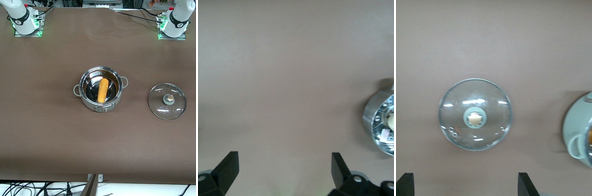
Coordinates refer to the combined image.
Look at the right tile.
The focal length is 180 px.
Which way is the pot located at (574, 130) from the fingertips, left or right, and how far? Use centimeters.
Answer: right: 29.0cm
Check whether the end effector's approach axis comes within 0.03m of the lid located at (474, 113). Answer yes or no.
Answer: yes
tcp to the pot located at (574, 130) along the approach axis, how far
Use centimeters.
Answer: 34.1cm
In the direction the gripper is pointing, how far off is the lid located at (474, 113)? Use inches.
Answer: 15.4in
